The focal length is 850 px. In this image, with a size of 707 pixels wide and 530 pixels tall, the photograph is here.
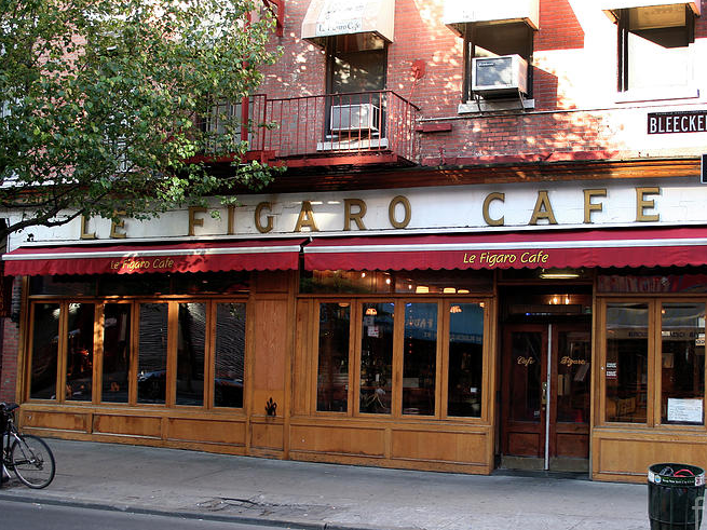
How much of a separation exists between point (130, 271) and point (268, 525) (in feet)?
20.8

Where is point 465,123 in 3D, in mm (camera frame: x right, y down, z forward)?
(1817, -2286, 13755)

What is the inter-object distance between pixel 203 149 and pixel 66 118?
2492mm

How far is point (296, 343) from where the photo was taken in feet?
47.9

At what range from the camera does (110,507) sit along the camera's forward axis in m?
10.9

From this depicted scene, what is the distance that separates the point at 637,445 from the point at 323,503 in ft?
15.4

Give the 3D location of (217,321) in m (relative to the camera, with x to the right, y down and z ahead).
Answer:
(-2.41, 1.00, 15.34)

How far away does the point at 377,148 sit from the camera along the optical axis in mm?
13716

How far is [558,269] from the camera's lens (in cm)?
1322

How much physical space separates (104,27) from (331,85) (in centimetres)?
378

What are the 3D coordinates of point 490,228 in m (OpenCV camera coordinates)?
(2.15, -0.58, 13.28)

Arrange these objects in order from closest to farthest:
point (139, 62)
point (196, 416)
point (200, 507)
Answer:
point (200, 507)
point (139, 62)
point (196, 416)

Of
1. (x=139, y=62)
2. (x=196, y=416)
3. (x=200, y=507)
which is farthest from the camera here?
(x=196, y=416)

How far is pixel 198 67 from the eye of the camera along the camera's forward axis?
13.3 meters

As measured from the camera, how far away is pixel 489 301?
43.8 feet

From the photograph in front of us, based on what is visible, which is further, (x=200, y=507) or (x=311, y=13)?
(x=311, y=13)

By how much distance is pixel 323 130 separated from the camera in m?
14.7

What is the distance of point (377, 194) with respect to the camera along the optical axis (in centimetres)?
1419

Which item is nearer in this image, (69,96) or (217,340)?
(69,96)

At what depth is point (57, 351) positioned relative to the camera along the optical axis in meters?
16.8

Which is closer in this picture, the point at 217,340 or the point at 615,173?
the point at 615,173

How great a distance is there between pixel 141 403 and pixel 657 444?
29.8 feet

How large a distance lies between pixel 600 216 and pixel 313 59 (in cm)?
575
